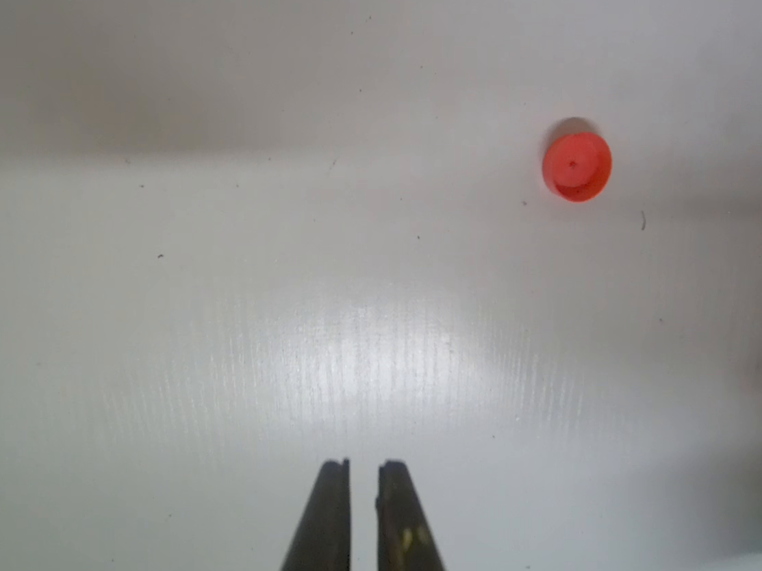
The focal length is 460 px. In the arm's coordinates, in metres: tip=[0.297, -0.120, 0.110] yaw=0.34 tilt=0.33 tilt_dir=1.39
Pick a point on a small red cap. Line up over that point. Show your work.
Small red cap: at (579, 160)
Spot straight below the gripper: (324, 311)
Gap right in the picture ≈ 0.105 m
Gap up in the picture ≈ 0.057 m
Picture right, in the arm's axes = (cos(yaw), sin(yaw)) = (cos(0.34), sin(0.34)) = (0.943, 0.333)
Picture up, in the arm's axes = (-sin(yaw), cos(yaw)) = (-0.333, 0.943)
Move = gap right * picture right + gap up * picture up = 0.105 * (0.943, 0.333) + 0.057 * (-0.333, 0.943) = (0.080, 0.089) m
New position = tip + move = (0.297, -0.120) + (0.080, 0.089) = (0.377, -0.031) m
Length of the move = sqrt(0.080^2 + 0.089^2) = 0.120 m
Lined up before the move (within 0.02 m)? 0.120 >= 0.02, so no
